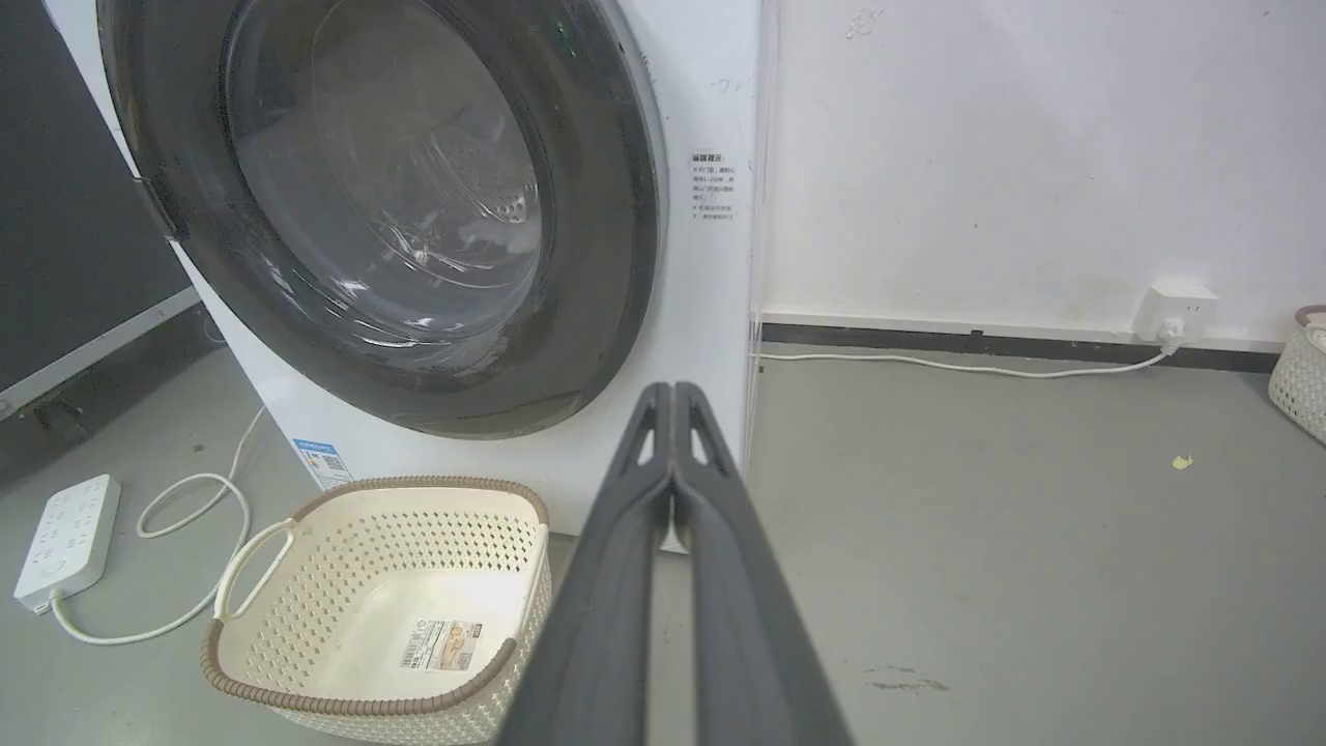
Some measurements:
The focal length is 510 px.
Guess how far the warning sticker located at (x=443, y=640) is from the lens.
57.3 cm.
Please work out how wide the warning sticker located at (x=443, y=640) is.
The warning sticker located at (x=443, y=640): about 5.2 cm.
